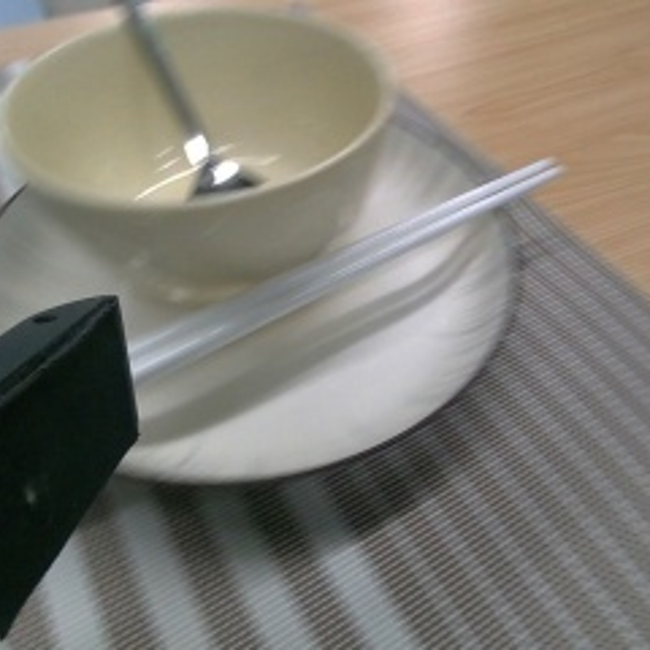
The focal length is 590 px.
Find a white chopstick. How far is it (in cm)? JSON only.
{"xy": [231, 318], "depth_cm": 19.5}
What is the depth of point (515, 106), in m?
0.326
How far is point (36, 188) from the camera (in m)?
0.157
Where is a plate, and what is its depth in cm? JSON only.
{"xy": [326, 383], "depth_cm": 19.6}
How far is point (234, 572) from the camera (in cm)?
16.2
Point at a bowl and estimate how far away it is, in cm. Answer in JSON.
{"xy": [285, 79], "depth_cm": 22.3}
